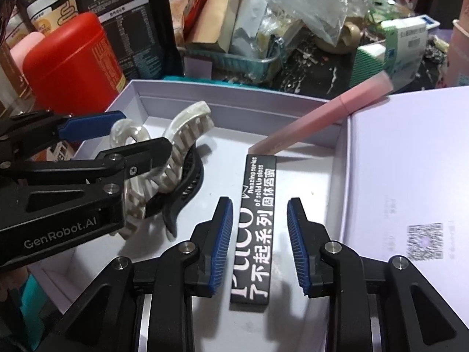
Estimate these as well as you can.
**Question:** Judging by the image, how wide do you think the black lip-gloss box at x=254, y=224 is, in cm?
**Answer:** For the black lip-gloss box at x=254, y=224, the width is 2.5 cm.

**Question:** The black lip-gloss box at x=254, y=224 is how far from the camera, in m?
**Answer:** Looking through the camera, the black lip-gloss box at x=254, y=224 is about 0.152 m away.

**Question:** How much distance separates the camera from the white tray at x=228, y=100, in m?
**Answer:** Relative to the camera, the white tray at x=228, y=100 sits at a depth of 0.200 m.

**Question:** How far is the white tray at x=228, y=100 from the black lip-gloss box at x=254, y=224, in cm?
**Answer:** The distance from the white tray at x=228, y=100 to the black lip-gloss box at x=254, y=224 is 10.9 cm.

